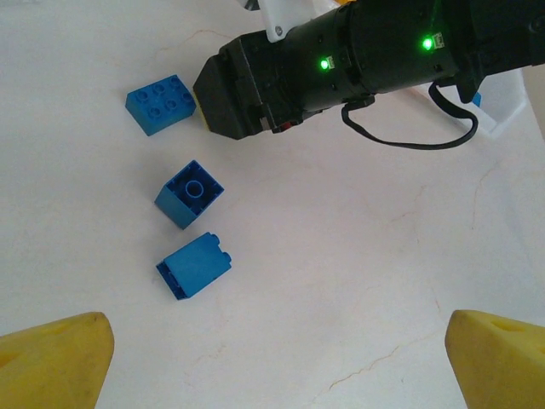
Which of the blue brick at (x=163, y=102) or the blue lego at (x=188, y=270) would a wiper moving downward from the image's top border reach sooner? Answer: the blue brick
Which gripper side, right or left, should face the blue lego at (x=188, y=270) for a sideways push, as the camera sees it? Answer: left
